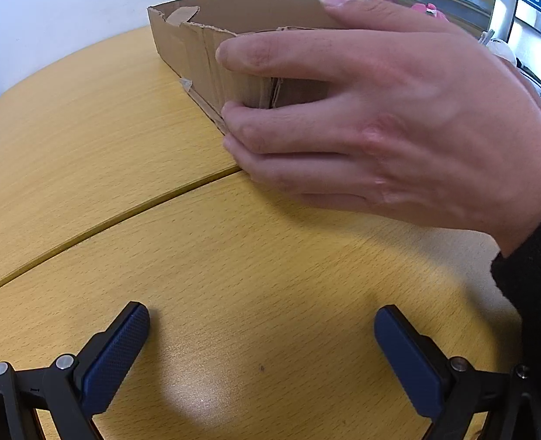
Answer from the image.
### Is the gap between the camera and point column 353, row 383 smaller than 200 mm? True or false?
true

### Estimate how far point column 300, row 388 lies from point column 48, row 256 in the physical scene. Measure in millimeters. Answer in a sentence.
Measured in 3D, the distance from point column 48, row 256 to point column 300, row 388 is 167 mm.

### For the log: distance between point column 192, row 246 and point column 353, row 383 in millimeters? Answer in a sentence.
A straight line from point column 192, row 246 to point column 353, row 383 would be 107 mm long.

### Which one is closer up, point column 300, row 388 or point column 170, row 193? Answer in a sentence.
Weighing point column 300, row 388 against point column 170, row 193 for camera distance, the nearer is point column 300, row 388.

